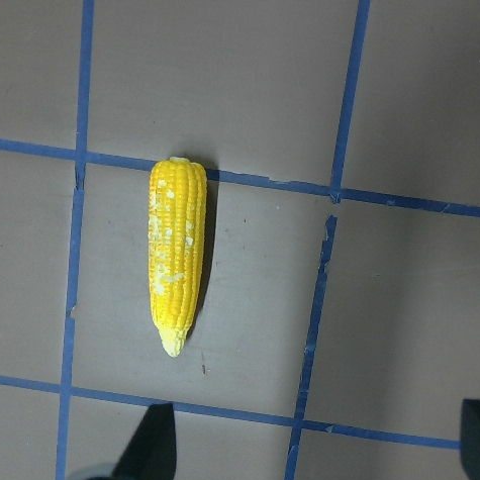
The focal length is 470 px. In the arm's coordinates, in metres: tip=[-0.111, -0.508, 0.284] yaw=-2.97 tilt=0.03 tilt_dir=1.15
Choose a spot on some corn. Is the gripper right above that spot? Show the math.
Corn: pixel (177, 181)
Spot straight below the gripper: (298, 262)
Gap right in the picture ≈ -0.100 m
Gap up in the picture ≈ 0.079 m
Picture right, in the arm's axes = (cos(yaw), sin(yaw)) = (cos(-2.97), sin(-2.97)) = (-0.985, -0.171)
Picture up, in the arm's axes = (-sin(yaw), cos(yaw)) = (0.171, -0.985)
Move = gap right * picture right + gap up * picture up = -0.100 * (-0.985, -0.171) + 0.079 * (0.171, -0.985) = (0.112, -0.061) m
Target = tip + move = (-0.111, -0.508) + (0.112, -0.061) = (0.001, -0.569) m
Length of the move = sqrt(0.112^2 + (-0.061)^2) = 0.128 m
Lined up (within 0.02 m)? 0.128 >= 0.02, so no
